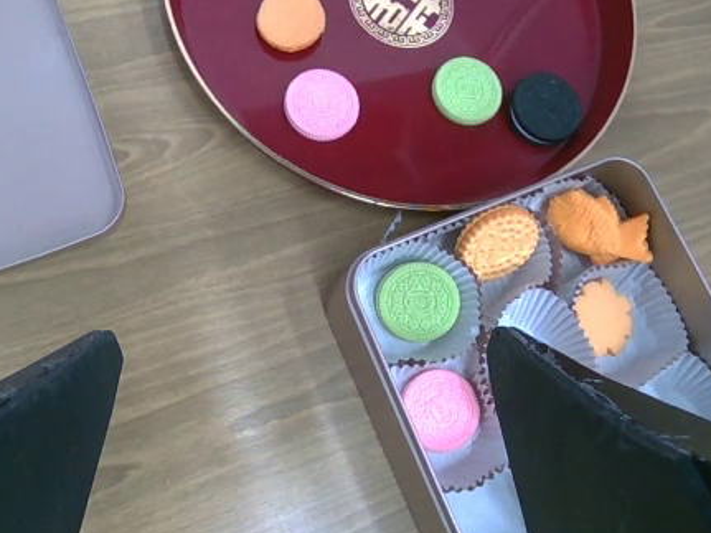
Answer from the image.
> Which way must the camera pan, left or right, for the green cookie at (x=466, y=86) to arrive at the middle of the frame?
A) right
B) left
A
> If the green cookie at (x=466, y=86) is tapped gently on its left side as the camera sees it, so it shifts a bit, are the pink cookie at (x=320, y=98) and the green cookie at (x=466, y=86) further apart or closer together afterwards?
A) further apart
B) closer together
A
